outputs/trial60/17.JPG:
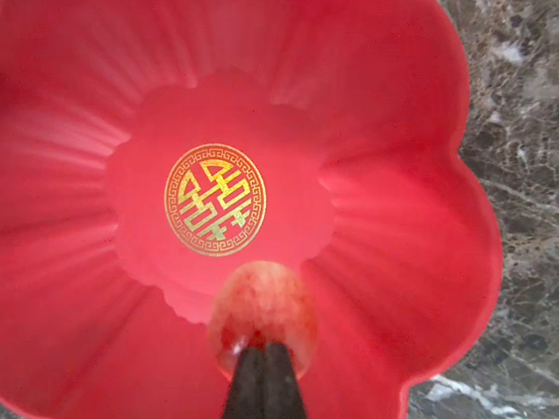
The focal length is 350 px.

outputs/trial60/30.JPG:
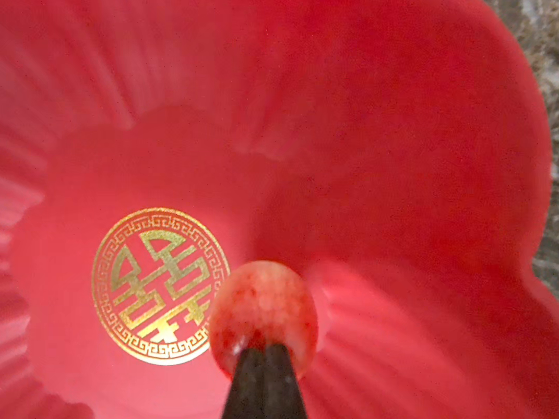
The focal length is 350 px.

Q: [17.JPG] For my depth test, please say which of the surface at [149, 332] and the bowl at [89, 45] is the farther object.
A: surface at [149, 332]
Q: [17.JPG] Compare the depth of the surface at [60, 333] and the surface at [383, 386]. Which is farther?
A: surface at [60, 333]
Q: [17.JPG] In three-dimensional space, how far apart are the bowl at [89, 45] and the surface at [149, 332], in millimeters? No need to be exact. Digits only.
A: 149
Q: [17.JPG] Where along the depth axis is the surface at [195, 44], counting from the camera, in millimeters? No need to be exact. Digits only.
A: 182
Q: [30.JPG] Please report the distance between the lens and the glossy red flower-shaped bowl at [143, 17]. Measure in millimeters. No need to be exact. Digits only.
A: 113
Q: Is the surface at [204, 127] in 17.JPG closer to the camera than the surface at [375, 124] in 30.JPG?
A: No
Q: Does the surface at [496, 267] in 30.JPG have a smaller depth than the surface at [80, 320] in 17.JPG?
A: Yes
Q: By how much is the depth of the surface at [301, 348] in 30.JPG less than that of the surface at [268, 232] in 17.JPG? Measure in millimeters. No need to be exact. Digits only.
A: 92
